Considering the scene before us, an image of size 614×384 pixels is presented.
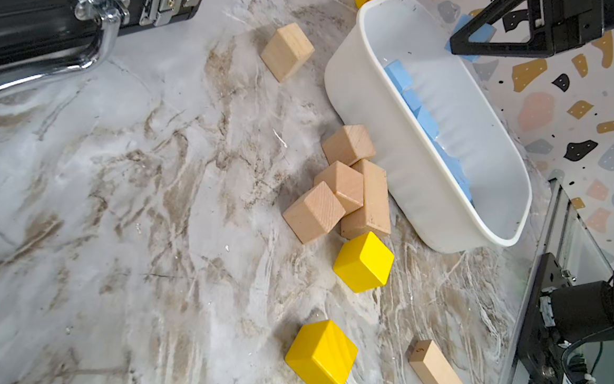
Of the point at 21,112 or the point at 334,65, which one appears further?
the point at 334,65

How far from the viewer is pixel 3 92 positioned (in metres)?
0.176

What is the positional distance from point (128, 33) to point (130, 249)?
5.83 inches

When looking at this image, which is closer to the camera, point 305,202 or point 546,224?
point 305,202

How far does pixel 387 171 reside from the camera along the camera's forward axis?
35.3 cm

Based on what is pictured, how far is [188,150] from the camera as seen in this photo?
0.803 feet

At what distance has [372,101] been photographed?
331mm

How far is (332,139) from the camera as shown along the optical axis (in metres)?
0.327

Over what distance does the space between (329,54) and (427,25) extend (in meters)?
0.119

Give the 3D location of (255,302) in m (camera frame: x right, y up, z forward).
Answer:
(-0.035, -0.070, 0.231)

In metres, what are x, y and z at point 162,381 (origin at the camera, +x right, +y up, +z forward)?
(-0.079, -0.097, 0.176)

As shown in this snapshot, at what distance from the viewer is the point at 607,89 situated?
0.638 metres

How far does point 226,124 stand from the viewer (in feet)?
0.903

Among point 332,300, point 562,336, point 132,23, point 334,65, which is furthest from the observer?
point 562,336

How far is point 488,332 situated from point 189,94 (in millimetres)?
368

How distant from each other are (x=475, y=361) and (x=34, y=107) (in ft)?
1.347

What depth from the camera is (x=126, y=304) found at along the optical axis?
180 mm

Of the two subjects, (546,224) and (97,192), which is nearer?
(97,192)

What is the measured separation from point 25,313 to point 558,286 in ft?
1.973

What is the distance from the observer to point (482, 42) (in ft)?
1.183

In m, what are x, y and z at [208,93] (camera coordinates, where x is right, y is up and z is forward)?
(-0.078, 0.070, 0.276)

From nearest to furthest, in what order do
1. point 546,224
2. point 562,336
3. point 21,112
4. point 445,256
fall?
point 21,112 → point 445,256 → point 562,336 → point 546,224

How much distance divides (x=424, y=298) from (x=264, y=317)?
18.0 cm
